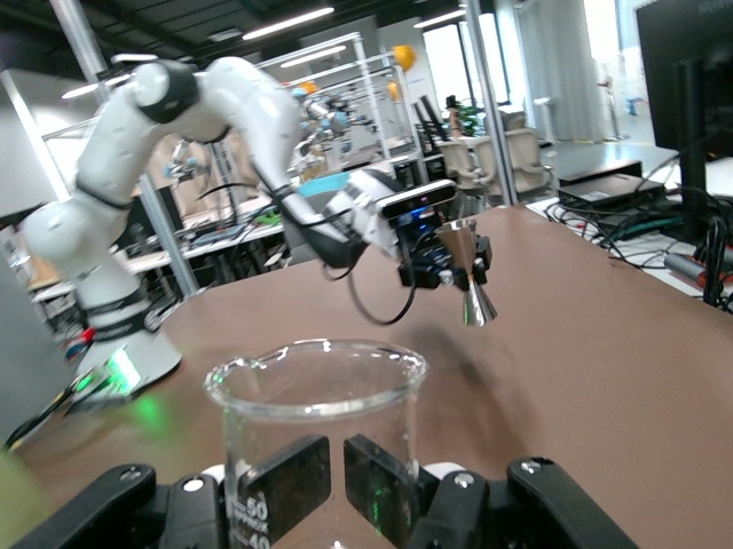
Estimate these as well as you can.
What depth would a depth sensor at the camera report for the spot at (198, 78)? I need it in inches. 30.7
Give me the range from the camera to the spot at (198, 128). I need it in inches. 32.6
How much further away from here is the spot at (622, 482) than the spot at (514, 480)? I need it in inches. 11.8
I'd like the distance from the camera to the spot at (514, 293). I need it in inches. 33.3
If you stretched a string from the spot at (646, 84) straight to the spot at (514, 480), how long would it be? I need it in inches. 47.5
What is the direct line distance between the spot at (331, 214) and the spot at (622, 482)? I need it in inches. 20.0
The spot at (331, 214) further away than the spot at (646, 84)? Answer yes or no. No
